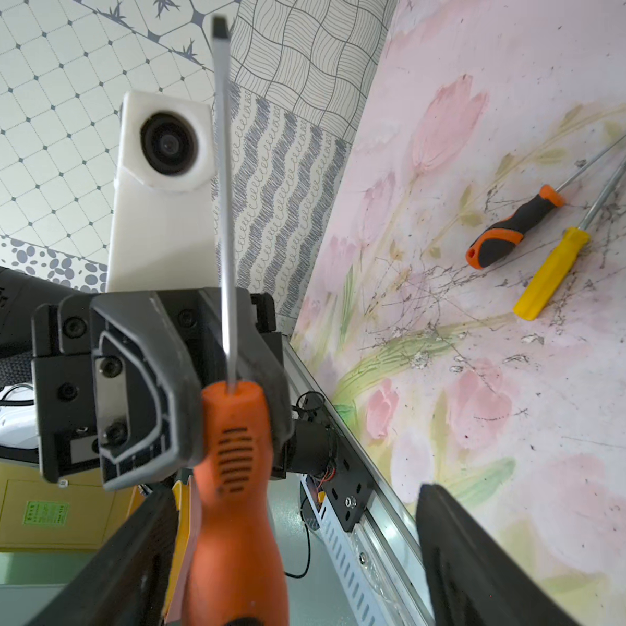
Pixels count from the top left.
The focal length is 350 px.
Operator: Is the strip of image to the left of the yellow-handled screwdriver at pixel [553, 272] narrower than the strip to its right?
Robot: No
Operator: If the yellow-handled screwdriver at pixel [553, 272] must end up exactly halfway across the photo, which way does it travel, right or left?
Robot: Left
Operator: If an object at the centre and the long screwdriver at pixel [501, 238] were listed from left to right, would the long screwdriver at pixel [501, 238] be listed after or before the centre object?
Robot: After
